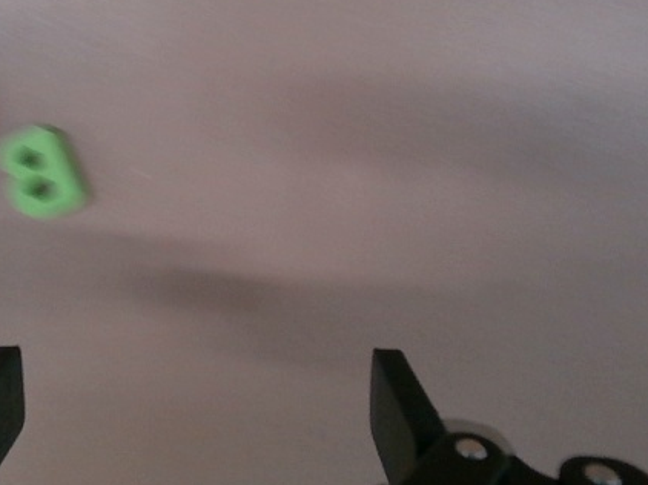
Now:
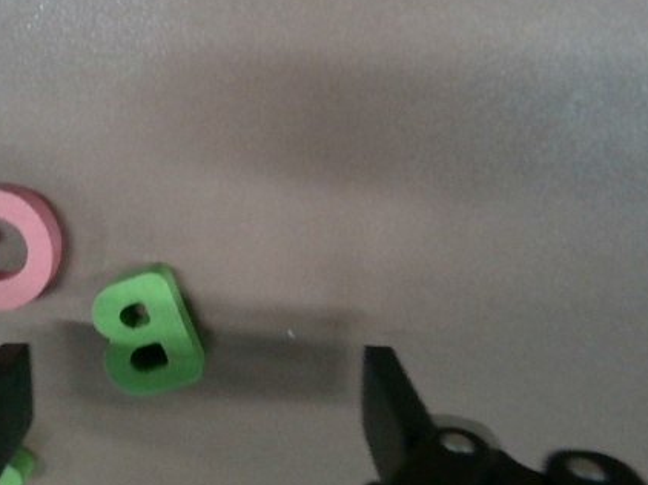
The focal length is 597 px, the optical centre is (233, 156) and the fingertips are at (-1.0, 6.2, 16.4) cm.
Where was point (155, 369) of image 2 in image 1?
[46, 199]
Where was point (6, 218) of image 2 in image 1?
out of view
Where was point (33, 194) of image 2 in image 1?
out of view
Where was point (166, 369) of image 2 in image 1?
[55, 201]
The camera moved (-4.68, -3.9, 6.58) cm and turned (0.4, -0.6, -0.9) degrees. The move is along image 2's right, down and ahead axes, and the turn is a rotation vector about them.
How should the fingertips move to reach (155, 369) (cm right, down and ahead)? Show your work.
Match in image 1: (46, 199)
Lens distortion: small
Corrected for the turn = (46, 199) rotated by (-0.4, 0.6, 0.9) degrees = (52, 200)
Shift in y = 200 - 369 = -169 px
Pixels from centre = 200 - 156 = 44 px
Depth = (focal length · move down - pixels from centre · move ahead) / shift = (597 · (-3.9) - 44 · 6.58) / (-169) = (-2328.3 - 289.52) / (-169) = -2617.82 / (-169) = 15.5 cm
Right of the camera = (x - centre x) · depth / focal length = (155 - 233) · 15.5 / 597 = -2.0 cm
Down from the camera = (y - centre y) · depth / focal length = (369 - 156) · 15.5 / 597 = 5.5 cm
Offset = (right, down, depth) - fingertips = (-2.0, 5.5, 15.5) - (-1.0, 6.2, 16.4) = (-1.0, -0.7, -0.9) cm
Between the fingers? yes
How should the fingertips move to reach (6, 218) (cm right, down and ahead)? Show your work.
Match in image 1: out of view, so can't triangulate
Estimated depth ≈ 15.1 cm
Right of the camera = (x - centre x) · depth / focal length = (6 - 233) · 15.1 / 597 = -5.7 cm
Down from the camera = (y - centre y) · depth / focal length = (218 - 156) · 15.1 / 597 = 1.6 cm
Offset = (right, down, depth) - fingertips = (-5.7, 1.6, 15.1) - (-1.0, 6.2, 16.4) = (-4.7, -4.6, -1.3) cm
Between the fingers? no
